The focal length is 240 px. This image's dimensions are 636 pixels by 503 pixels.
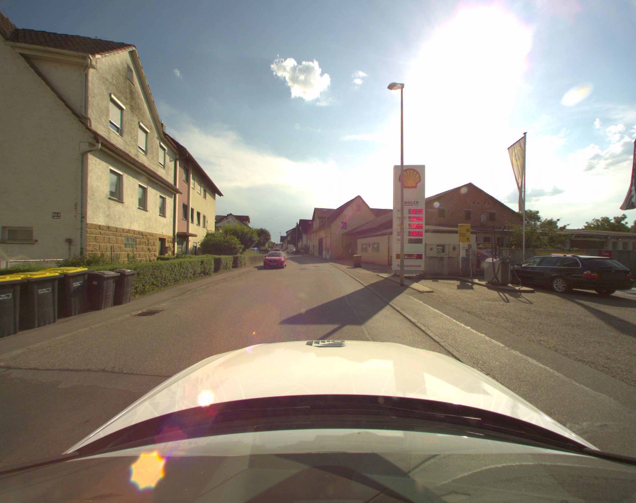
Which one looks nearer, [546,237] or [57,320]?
[57,320]

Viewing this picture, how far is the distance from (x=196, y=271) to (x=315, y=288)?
617cm

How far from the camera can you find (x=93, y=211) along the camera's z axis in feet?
27.1

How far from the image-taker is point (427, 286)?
9.80 metres

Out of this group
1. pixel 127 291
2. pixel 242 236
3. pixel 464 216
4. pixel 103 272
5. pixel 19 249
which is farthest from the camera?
pixel 464 216

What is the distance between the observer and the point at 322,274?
14.9 m

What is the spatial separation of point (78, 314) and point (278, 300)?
185 inches

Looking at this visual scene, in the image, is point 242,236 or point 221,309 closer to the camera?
point 221,309

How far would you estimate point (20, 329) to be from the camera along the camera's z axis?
4502 mm

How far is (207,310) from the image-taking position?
241 inches

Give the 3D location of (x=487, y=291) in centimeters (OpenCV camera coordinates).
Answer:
(584, 146, 843)

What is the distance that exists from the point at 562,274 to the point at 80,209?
1706cm

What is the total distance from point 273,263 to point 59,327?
14903 millimetres

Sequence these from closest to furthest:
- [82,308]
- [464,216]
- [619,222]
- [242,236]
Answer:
[82,308]
[242,236]
[464,216]
[619,222]

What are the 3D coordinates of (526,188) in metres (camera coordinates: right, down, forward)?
(11.24, -3.31, 13.12)

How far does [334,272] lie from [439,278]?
6558 mm

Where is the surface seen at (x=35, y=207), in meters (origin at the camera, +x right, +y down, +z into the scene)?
(-9.27, -1.37, 7.69)

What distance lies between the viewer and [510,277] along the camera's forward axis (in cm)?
1134

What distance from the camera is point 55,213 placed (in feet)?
25.6

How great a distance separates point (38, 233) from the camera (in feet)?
25.2

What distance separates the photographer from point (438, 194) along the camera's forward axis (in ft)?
111

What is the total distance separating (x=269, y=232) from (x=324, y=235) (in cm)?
1548

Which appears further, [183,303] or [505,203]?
[505,203]
